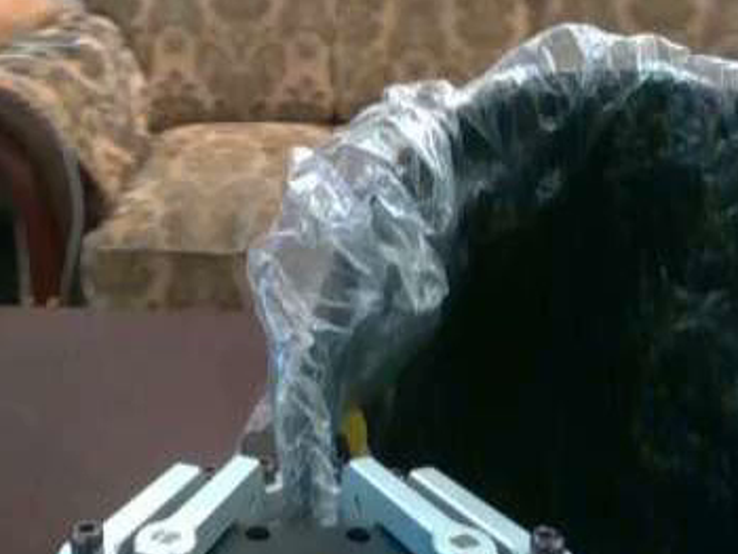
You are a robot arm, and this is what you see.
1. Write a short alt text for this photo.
A robot gripper holds crinkled clear plastic beside a large dark shape, with a patterned sofa in the background.
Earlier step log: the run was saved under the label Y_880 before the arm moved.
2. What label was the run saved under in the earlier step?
Y_880
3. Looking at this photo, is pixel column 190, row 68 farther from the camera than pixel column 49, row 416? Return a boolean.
True
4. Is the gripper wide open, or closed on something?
The gripper is closed on part of the clear plastic.
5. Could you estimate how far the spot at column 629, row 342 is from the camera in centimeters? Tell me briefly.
Around 31 cm.
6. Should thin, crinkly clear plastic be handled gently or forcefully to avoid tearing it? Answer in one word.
Gently
